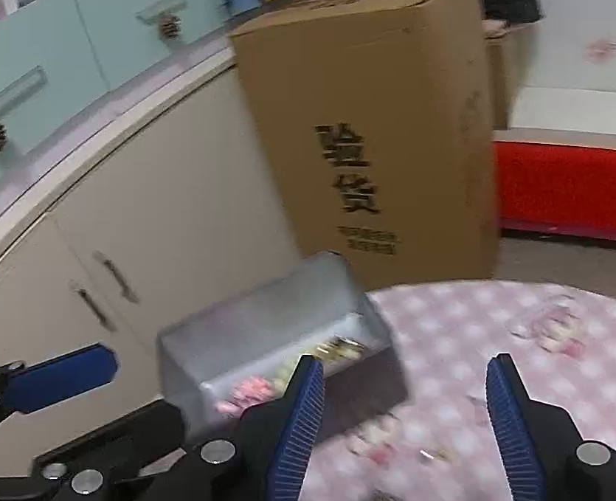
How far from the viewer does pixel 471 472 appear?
9.10 inches

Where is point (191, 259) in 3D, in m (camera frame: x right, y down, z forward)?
(-0.243, 0.018, 0.927)

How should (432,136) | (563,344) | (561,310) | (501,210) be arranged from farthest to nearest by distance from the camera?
(501,210), (432,136), (561,310), (563,344)

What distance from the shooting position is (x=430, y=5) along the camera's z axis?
2.121ft

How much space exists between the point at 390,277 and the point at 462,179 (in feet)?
1.103

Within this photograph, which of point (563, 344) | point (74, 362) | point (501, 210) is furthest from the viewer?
point (501, 210)

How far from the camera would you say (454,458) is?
24.1cm

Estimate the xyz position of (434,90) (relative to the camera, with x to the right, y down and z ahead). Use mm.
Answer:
(206, -275, 722)

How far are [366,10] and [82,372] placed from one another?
689mm

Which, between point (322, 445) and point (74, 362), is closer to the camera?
point (74, 362)

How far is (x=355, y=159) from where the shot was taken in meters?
0.913

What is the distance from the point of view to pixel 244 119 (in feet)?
3.243

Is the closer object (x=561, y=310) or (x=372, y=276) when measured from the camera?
(x=561, y=310)

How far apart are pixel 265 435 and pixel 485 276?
1153 millimetres

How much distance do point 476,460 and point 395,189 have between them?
0.733 meters

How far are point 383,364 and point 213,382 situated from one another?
15.6 cm

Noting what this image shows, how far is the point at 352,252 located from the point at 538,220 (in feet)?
1.823

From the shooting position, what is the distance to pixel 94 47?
748mm

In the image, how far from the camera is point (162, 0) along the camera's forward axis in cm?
83.9

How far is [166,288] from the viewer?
877 mm

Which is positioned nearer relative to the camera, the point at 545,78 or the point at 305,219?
the point at 305,219

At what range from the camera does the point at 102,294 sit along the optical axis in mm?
756

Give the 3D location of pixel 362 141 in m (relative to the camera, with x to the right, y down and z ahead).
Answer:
(0.103, -0.214, 0.873)
